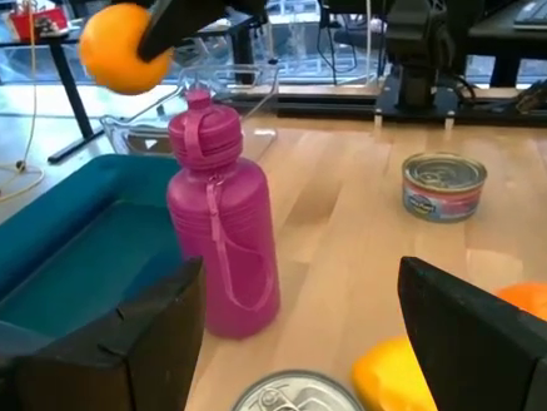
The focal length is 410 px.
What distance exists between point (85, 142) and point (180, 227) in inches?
121.67

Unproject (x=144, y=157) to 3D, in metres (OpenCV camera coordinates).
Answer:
(-0.157, -0.059, 0.487)

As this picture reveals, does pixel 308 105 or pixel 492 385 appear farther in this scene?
pixel 308 105

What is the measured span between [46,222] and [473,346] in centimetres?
46.6

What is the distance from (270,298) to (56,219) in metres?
0.28

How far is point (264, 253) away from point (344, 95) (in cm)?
51.7

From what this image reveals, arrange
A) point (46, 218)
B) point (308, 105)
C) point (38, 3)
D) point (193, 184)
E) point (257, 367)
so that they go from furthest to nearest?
1. point (38, 3)
2. point (308, 105)
3. point (46, 218)
4. point (257, 367)
5. point (193, 184)

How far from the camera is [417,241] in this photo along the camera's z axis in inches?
16.36

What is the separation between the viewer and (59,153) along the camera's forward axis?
286.7cm

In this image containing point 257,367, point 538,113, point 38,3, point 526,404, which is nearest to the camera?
point 526,404

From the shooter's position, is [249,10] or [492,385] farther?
[249,10]

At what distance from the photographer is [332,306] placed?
13.93 inches

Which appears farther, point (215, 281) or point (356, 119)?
point (356, 119)

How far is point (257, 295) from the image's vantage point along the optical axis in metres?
0.31

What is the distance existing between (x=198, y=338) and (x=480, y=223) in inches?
16.08

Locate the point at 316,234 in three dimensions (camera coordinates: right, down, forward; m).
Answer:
(0.045, 0.032, 0.440)

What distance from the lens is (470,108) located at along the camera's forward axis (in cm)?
63.5

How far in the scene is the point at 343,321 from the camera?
1.110 ft

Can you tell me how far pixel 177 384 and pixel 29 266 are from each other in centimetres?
41.5

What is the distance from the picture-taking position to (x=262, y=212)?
288mm

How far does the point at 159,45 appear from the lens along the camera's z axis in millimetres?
315

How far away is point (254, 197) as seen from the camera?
0.28 m

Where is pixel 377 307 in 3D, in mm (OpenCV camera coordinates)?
(88, 87, 349)
